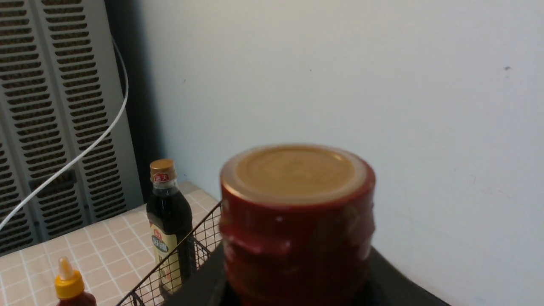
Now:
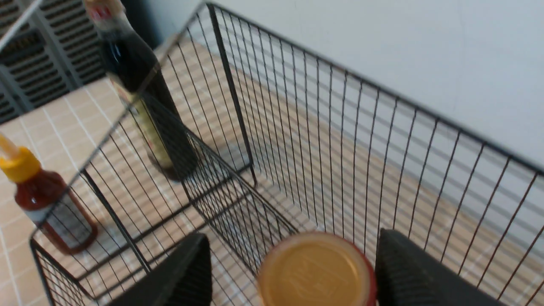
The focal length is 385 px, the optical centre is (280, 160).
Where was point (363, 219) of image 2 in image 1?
out of view
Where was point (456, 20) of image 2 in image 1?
[405, 208]
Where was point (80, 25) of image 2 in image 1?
[107, 169]
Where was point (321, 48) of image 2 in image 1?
hidden
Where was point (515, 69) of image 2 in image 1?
[445, 245]
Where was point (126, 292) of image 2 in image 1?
on the gripper
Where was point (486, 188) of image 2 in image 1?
out of view
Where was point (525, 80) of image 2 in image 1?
[452, 254]
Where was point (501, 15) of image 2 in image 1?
[432, 210]
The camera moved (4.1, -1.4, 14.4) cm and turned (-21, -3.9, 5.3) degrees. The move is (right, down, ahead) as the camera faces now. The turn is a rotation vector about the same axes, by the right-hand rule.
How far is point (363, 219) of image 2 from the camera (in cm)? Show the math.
Match in image 1: out of view, so can't triangulate
Estimated depth ~ 46.8 cm
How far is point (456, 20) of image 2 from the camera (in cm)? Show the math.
Match in image 1: (405, 208)
Lens distortion: small
Corrected for the turn = (405, 208) rotated by (21, 3.9, -5.3) degrees = (436, 50)
Shift in y = 50 - 20 = 30 px
Pixels from centre = 50 - 160 = -110 px
Depth = (focal length * move down - pixels from centre * move ahead) / shift = (385 * (-1.4) - (-110) * 14.4) / 30 = (-539 - (-1584)) / 30 = 1045 / 30 = 34.8 cm
